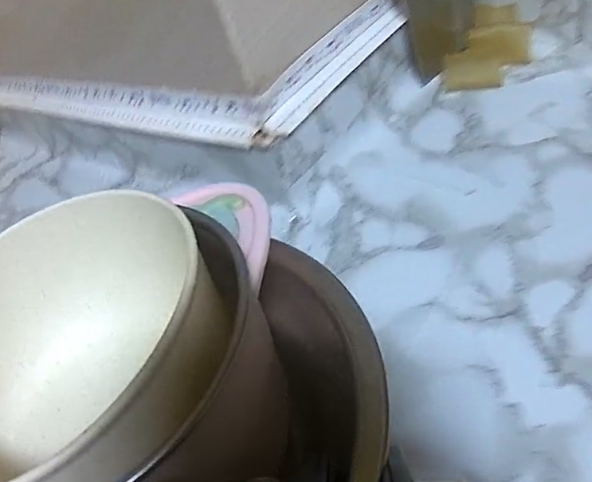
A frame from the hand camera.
Operator: Report the depth value at point [562, 460]. (Unit: centimetres)
Robot: 21.8cm
Operator: Find the depth of point [489, 274]. (Unit: centimetres)
Robot: 29.6cm
Operator: From where this photo was taken, how far away is point [452, 89]? (Unit: centimetres)
Robot: 41.5cm
Operator: What's the z-distance of point [374, 108] from the camera? (Unit: centimetres)
Robot: 40.8cm
Operator: Give me the range from the camera to point [310, 11]. (Unit: centimetres)
Robot: 34.7cm
Operator: How far does point [374, 89] lie from the point of view of this shot? (Unit: centimetres)
Robot: 40.3cm
Operator: How far does the camera sit from point [390, 291]? (Unit: centimetres)
Robot: 30.7cm
